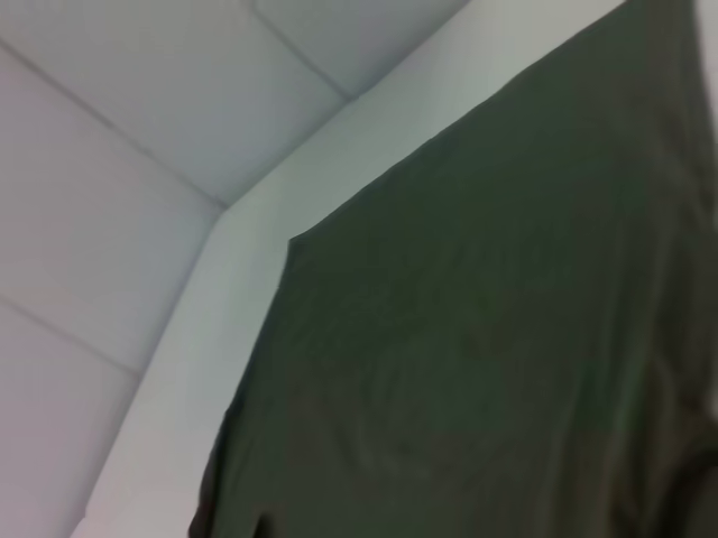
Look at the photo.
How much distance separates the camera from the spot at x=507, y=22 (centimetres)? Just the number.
76.4
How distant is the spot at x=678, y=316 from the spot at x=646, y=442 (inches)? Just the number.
2.8
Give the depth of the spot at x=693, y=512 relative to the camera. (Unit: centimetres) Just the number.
29.2
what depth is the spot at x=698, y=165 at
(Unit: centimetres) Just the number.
40.8
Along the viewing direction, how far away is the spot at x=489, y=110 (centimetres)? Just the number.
66.9
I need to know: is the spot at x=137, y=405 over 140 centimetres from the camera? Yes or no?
no
